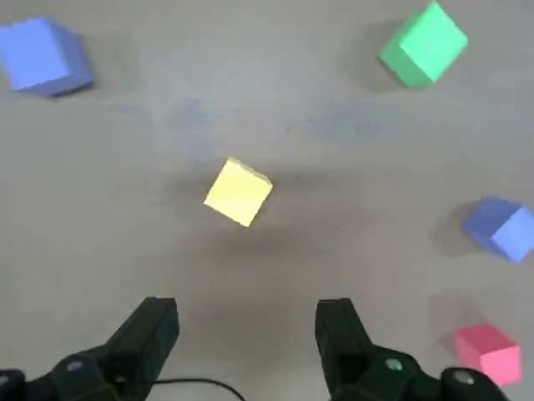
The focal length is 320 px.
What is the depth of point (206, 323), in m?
0.485
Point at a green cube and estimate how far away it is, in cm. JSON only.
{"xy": [427, 43], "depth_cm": 37.5}
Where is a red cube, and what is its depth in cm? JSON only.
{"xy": [485, 348], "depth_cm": 48.6}
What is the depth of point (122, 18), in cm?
38.7
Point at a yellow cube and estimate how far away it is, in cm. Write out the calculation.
Location: (239, 190)
Edges: (225, 215), (252, 169)
Size in the image = sqrt((252 - 225)**2 + (215 - 169)**2) = 53 px
Physical size ~ 6.4 cm
Depth = focal length * physical size / size in the image = 320 * 6.4 / 53 = 38.6 cm
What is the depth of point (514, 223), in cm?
43.8
